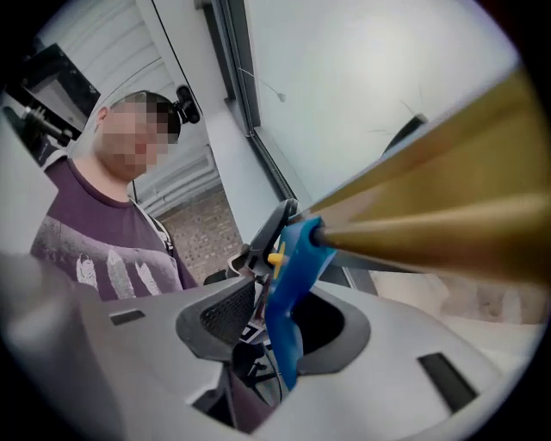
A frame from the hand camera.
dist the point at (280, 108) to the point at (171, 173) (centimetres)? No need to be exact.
Straight line: 193 centimeters.

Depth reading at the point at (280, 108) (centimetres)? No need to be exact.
Close to 44 centimeters.

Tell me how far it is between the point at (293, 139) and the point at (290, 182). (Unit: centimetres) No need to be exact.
Roughly 19 centimeters.

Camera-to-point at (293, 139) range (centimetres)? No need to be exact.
Close to 50 centimeters.

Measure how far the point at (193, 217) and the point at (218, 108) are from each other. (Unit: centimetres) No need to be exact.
About 142 centimeters apart.

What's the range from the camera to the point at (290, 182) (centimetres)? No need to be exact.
Depth: 59 centimeters.

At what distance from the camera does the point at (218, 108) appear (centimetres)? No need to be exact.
Around 90 centimeters.

